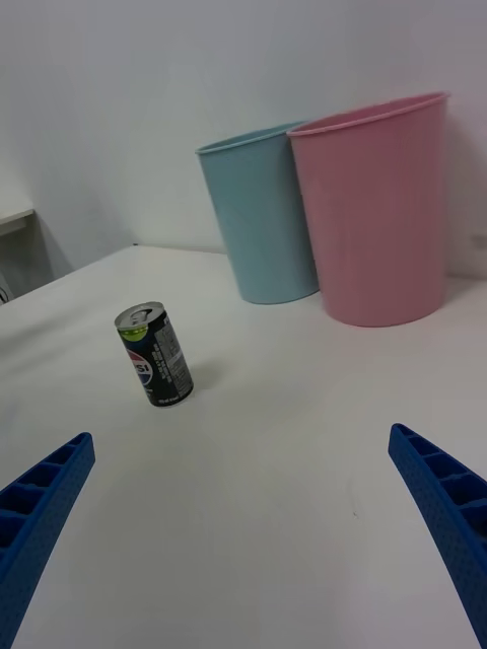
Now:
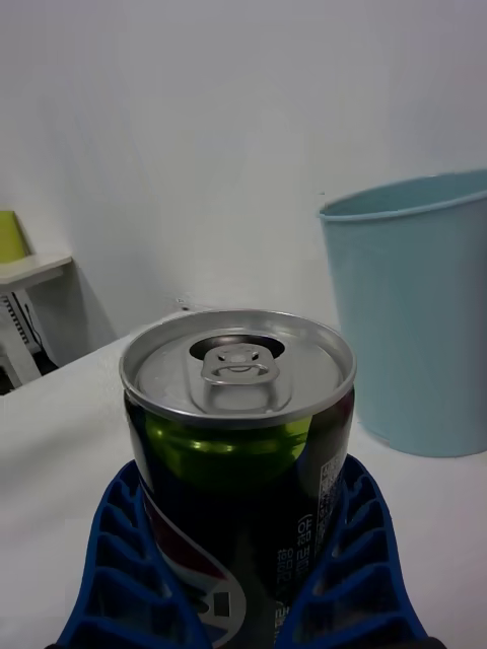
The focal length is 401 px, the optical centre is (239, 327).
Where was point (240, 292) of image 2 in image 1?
[174, 225]
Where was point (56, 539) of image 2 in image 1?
[41, 369]
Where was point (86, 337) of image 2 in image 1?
hidden
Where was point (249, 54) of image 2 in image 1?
[162, 35]
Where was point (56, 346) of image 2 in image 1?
hidden
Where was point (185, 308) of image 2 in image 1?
[134, 245]
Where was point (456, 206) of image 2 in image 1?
[258, 142]
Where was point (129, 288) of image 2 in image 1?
[87, 233]
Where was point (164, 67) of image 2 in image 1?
[101, 39]
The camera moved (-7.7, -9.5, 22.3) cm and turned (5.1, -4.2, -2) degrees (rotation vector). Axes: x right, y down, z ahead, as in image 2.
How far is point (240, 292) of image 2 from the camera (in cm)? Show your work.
Same point in image 1: (174, 225)
Lens distortion: small
Corrected for the turn = (174, 225) rotated by (-5.1, 4.2, 2) degrees = (208, 261)
Disparity in x = 208 - 240 = -32 px
Pixels from centre = 208 - 239 = -31 px
Depth = (focal length * move right - pixels from centre * move ahead) / disparity = (401 * (-7.7) - (-31) * 22.3) / (-32) = (-3087.7 - (-691.3)) / (-32) = -2396.4 / (-32) = 74.9 cm
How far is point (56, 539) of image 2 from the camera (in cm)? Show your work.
Same point in image 1: (41, 369)
Lens distortion: small
Corrected for the turn = (41, 369) rotated by (-5.1, 4.2, 2) degrees = (72, 397)
Disparity in y = 397 - 539 = -142 px
Pixels from centre = 397 - 327 = 70 px
Depth = (focal length * move down - pixels from centre * move ahead) / disparity = (401 * (-9.5) - 70 * 22.3) / (-142) = (-3809.5 - 1561) / (-142) = -5370.5 / (-142) = 37.8 cm
